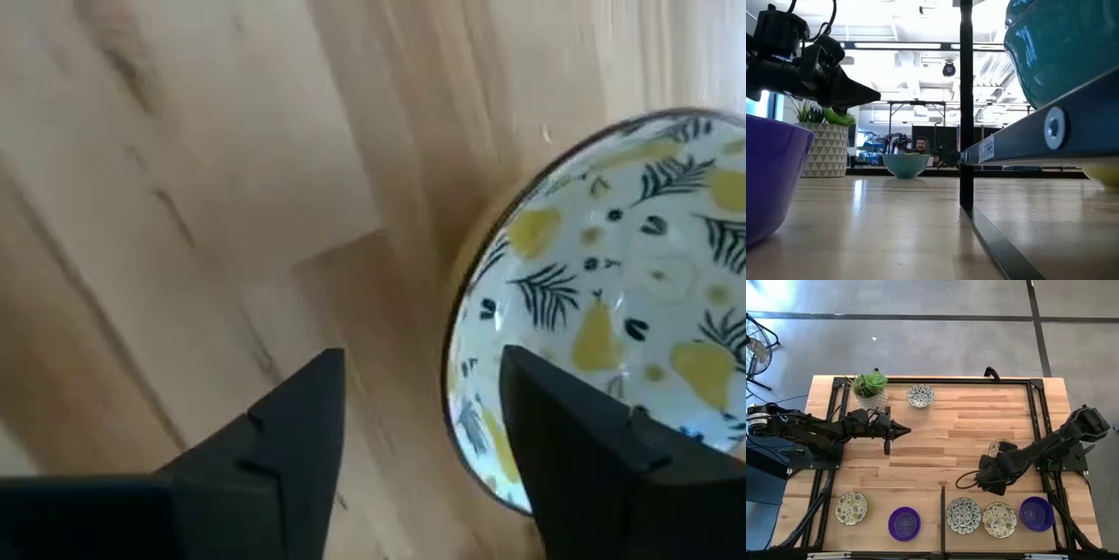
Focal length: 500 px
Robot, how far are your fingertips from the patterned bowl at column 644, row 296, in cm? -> 10.3 centimetres
